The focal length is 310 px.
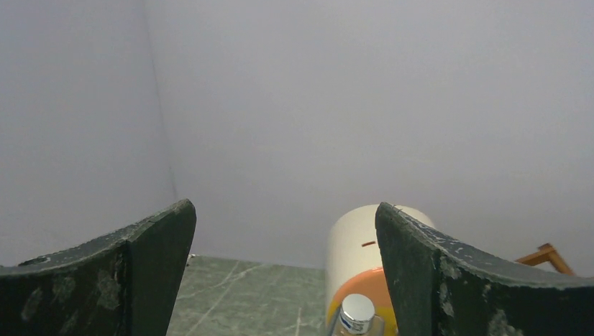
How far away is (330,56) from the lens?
1.775 feet

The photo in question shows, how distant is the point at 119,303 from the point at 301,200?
59.7cm

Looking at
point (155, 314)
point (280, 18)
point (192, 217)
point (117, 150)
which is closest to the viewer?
point (155, 314)

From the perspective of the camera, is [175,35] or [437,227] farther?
[437,227]

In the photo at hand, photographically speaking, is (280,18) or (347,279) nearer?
(347,279)

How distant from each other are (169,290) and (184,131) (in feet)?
1.837

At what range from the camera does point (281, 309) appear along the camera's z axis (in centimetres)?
65.4

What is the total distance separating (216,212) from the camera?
716mm

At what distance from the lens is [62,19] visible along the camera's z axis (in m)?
0.378

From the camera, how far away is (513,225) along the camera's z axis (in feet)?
2.142

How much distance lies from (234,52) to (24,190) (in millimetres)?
369

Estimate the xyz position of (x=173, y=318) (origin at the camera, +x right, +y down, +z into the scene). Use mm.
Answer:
(-250, 306, 623)

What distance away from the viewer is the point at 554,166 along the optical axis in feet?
1.932

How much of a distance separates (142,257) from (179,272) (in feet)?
0.115

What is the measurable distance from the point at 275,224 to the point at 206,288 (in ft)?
0.694

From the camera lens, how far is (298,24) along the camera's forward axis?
20.59 inches

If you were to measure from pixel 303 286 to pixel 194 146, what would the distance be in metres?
0.396

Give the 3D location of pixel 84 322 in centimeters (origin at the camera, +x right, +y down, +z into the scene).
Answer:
(-4.9, 3.6, 7.0)

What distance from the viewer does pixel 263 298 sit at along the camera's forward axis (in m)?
0.678

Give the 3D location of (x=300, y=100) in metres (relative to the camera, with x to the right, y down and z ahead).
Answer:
(0.007, -0.125, 0.581)

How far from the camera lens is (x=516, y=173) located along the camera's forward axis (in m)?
0.602

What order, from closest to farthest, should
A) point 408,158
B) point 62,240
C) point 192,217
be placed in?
point 192,217, point 62,240, point 408,158

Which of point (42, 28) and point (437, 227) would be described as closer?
point (42, 28)
